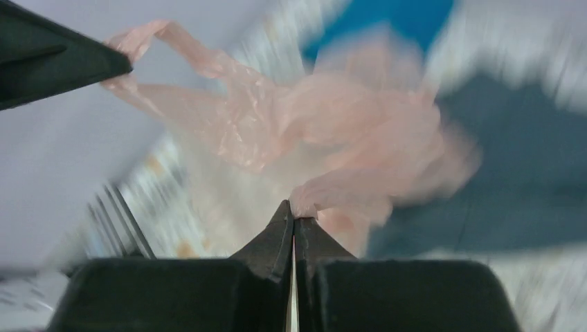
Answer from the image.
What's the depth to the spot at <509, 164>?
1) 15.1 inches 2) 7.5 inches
1) 15.1 inches
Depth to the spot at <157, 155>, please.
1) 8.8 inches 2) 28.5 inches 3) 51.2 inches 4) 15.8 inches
2) 28.5 inches
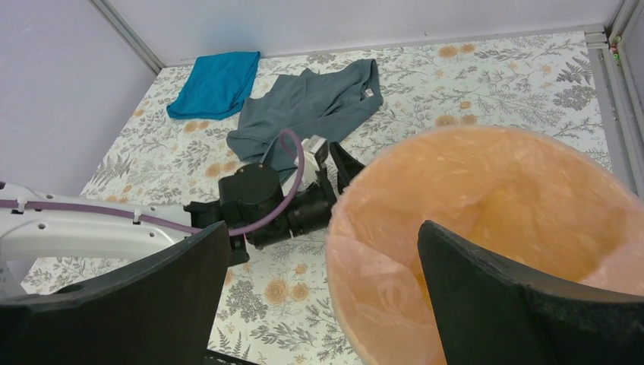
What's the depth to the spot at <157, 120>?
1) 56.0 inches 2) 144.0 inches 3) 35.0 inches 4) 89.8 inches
3) 35.0 inches
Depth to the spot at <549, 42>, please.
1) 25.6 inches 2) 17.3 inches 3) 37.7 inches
1) 25.6 inches
